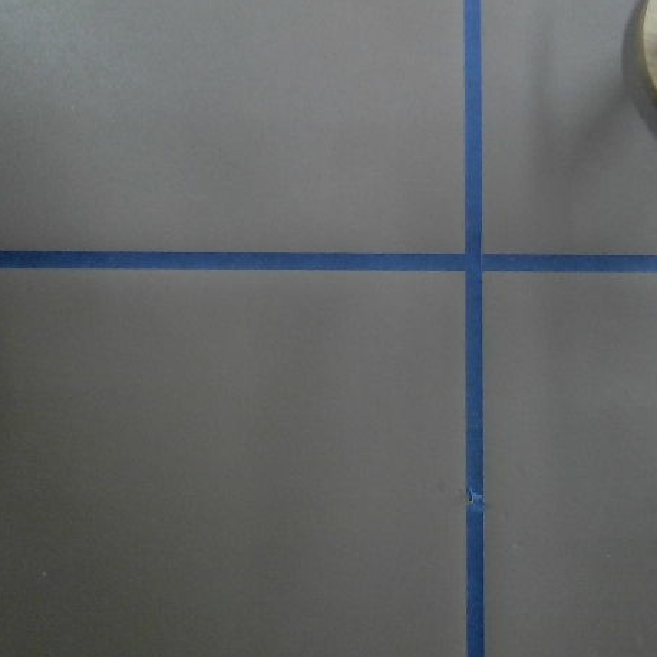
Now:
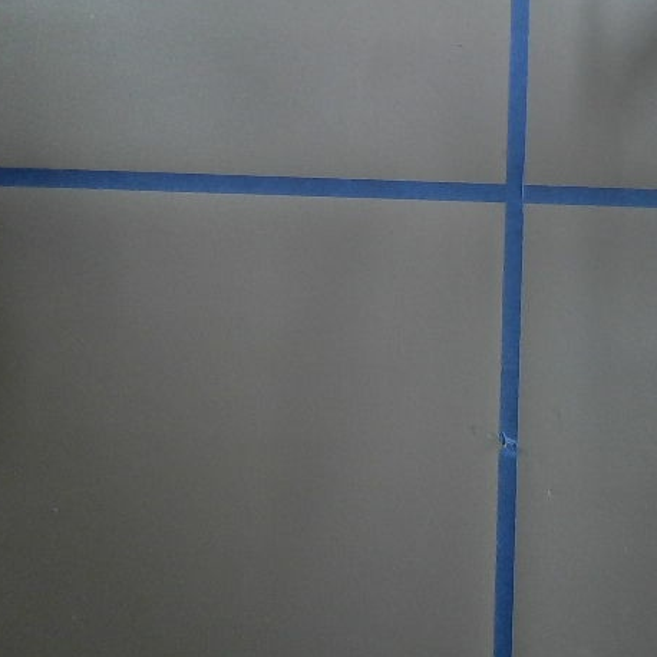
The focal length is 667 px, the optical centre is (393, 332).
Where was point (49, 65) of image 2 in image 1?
[33, 154]
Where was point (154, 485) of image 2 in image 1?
[137, 549]
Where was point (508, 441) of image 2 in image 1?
[475, 496]
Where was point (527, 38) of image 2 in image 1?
[481, 117]
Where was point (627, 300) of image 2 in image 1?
[583, 360]
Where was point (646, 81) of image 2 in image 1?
[594, 154]
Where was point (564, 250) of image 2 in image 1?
[522, 314]
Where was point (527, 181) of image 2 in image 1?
[484, 250]
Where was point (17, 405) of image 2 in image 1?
[6, 476]
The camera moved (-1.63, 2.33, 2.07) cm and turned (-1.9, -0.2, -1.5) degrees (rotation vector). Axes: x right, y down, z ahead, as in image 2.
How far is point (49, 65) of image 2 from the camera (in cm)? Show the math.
In image 1: (33, 154)
Lens distortion: small
Without the rotation = (33, 154) rotated by (1.9, 0.2, 1.5) degrees = (38, 121)
Shift in y = 121 − 65 = 56 px
Pixels from centre = 121 − 332 = -211 px
Depth = (focal length × move down − pixels from centre × move ahead) ÷ shift = (667 × 2.33 − (-211) × 2.07) ÷ 56 = (1554.11 − (-436.77)) ÷ 56 = 1990.88 ÷ 56 = 35.6 cm
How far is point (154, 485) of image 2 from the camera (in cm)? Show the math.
In image 1: (137, 549)
Lens distortion: small
Without the rotation = (137, 549) rotated by (1.9, 0.2, 1.5) degrees = (137, 518)
Shift in y = 518 − 485 = 33 px
Pixels from centre = 518 − 332 = 186 px
Depth = (focal length × move down − pixels from centre × move ahead) ÷ shift = (667 × 2.33 − 186 × 2.07) ÷ 33 = (1554.11 − 385.02) ÷ 33 = 1169.09 ÷ 33 = 35.4 cm
